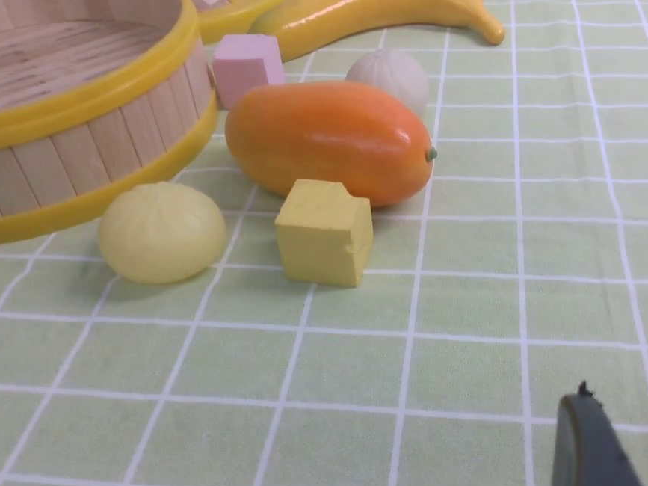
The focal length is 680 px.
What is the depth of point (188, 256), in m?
0.31
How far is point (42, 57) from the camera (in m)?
0.45
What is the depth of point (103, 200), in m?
0.36
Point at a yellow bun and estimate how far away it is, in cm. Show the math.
Pixel: (161, 233)
Endpoints: (98, 241), (225, 225)
Apparent span = sqrt((225 - 98)**2 + (241 - 225)**2) = 128 px
Physical span ~ 5.7 cm
Distance = focal length * physical span / apparent span = 680 * 5.7 / 128 = 30.3 cm
